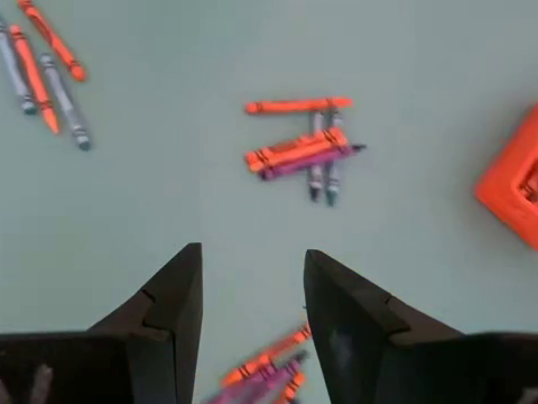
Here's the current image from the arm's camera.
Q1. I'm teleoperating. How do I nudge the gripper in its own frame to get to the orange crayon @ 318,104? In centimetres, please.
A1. The hand-frame displacement from the fingertips to the orange crayon @ 318,104 is 7.2 centimetres right, 2.5 centimetres up and 22.7 centimetres forward.

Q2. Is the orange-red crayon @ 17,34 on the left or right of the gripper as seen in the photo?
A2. Pretty sure it's left.

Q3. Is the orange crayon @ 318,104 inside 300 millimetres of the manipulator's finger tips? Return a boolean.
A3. True

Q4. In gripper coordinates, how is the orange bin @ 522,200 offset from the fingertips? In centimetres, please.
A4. Measured from the fingertips in gripper coordinates, the orange bin @ 522,200 lies 23.5 centimetres right, 4.5 centimetres down and 18.0 centimetres forward.

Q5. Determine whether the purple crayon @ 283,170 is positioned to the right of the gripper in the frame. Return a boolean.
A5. True

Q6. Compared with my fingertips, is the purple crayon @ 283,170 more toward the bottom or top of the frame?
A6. The purple crayon @ 283,170 is closer to the top edge than the fingertips.

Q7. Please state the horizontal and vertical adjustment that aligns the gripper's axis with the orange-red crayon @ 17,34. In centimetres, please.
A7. The gripper should go 17.7 centimetres left and 8.2 centimetres up.

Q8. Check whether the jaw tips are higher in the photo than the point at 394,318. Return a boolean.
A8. True.

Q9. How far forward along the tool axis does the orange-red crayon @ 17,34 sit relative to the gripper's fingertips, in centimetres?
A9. Approx. 22.2 centimetres.

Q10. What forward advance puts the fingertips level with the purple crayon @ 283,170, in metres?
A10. 0.202 metres or so.

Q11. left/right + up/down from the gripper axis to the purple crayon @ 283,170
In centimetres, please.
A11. In the gripper's own frame, pointing the fingers straight at the purple crayon @ 283,170 calls for a shift of 4.0 centimetres right and 2.6 centimetres down.

